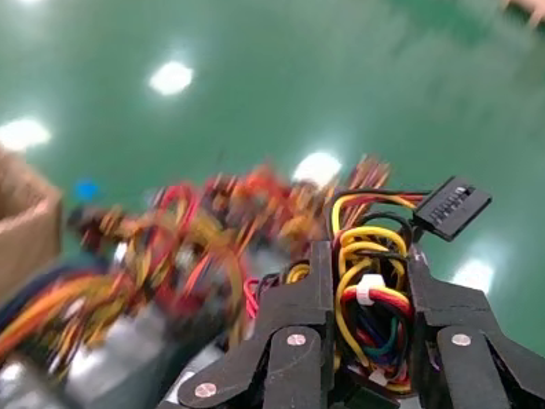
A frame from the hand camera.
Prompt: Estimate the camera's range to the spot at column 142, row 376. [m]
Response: 0.480 m

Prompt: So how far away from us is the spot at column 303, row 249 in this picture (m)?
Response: 0.559 m

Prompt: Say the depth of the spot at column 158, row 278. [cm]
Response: 47.5 cm

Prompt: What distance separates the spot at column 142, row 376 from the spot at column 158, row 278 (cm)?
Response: 8.1 cm

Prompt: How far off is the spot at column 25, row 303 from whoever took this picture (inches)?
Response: 15.2 in

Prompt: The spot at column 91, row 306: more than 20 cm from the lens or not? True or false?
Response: True

